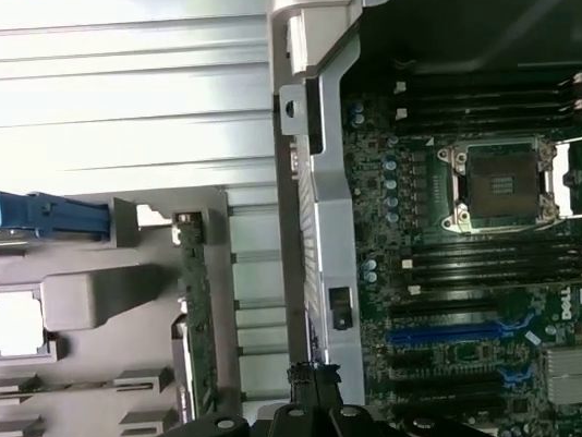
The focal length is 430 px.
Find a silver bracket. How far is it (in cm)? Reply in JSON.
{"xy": [292, 95], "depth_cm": 20.8}
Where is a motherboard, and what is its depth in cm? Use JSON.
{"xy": [493, 182], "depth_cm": 34.5}
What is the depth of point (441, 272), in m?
0.344
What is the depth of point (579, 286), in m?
0.351
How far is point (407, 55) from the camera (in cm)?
31.3
